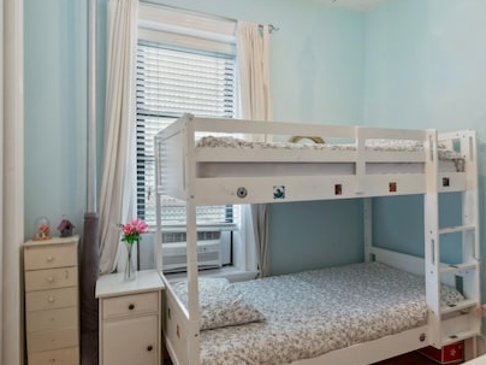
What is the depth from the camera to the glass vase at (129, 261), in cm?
218.2
